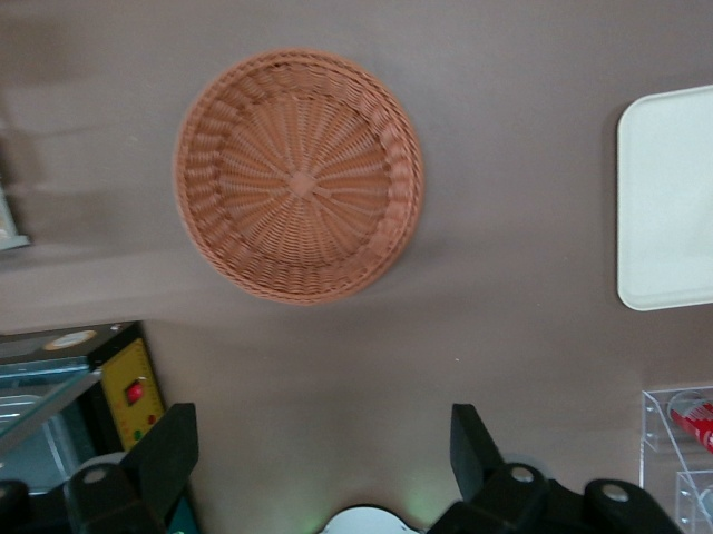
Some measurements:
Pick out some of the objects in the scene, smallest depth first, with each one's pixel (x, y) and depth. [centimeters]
black and yellow machine: [72, 399], 48.5 cm
white plastic tray: [665, 140], 51.3 cm
round wicker basket: [299, 178], 54.7 cm
clear acrylic rack: [676, 470], 63.0 cm

